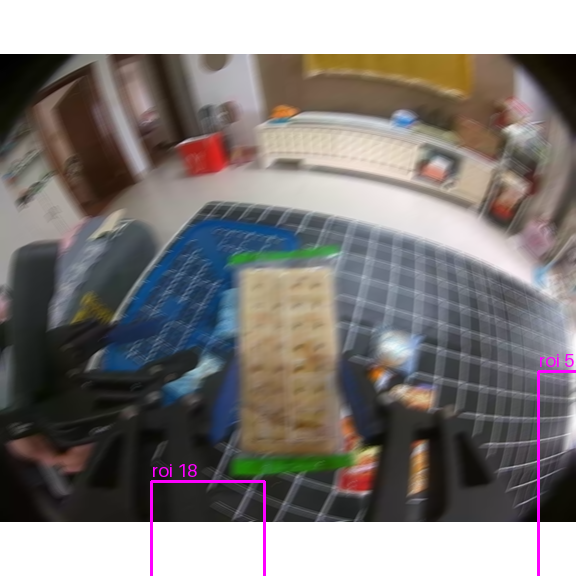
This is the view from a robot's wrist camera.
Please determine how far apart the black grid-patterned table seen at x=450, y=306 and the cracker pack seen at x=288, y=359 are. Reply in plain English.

It comes to 357 mm.

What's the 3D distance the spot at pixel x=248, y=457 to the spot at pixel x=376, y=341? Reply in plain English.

Approximately 251 mm.

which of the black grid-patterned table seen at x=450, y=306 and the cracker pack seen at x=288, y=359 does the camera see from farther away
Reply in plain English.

The black grid-patterned table is deeper.

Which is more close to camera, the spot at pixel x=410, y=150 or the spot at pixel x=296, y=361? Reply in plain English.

Should be the spot at pixel x=296, y=361.

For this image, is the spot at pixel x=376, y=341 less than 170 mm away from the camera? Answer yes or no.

No.

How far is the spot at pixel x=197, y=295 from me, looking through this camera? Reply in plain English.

About 345 mm from the camera.

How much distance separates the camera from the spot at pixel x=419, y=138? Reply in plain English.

The spot at pixel x=419, y=138 sits about 914 mm away.

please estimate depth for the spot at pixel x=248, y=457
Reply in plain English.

Roughly 92 mm from the viewpoint.

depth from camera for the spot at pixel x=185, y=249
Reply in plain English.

The camera is 292 mm from the spot at pixel x=185, y=249.

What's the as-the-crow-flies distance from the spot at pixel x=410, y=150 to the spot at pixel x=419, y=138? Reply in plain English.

Roughly 121 mm.

